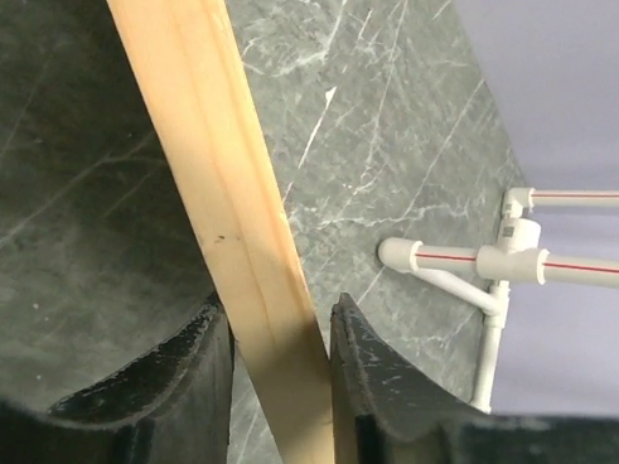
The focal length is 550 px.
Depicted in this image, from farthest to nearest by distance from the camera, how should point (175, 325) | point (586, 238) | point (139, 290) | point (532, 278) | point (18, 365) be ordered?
1. point (586, 238)
2. point (532, 278)
3. point (175, 325)
4. point (139, 290)
5. point (18, 365)

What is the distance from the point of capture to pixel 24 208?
1.044ft

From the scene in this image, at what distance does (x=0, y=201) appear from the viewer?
0.31 metres

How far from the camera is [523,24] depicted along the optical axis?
731 millimetres

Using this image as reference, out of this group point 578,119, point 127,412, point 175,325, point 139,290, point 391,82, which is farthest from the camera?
point 578,119

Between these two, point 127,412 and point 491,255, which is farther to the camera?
point 491,255

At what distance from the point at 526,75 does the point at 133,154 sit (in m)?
0.65

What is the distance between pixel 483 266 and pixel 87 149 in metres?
0.37

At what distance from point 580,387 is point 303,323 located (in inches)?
35.75

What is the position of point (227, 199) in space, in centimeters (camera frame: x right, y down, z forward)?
(-1.7, -0.7, 11.4)

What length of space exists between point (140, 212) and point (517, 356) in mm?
797

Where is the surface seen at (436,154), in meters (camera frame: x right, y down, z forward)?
(0.170, -0.103, 0.726)

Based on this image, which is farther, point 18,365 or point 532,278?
point 532,278

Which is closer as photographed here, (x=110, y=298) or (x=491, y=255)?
(x=110, y=298)

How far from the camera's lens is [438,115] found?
723 millimetres

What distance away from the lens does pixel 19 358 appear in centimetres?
32.1

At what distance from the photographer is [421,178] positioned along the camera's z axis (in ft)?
2.28

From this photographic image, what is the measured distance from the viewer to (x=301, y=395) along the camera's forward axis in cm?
13.9

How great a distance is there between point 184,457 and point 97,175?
31.1 cm

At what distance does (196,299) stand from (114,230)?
9.0cm

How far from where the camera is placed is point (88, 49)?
13.51 inches

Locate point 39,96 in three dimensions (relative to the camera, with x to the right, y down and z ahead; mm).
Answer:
(-160, -80, 321)

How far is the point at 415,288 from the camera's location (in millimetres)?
703
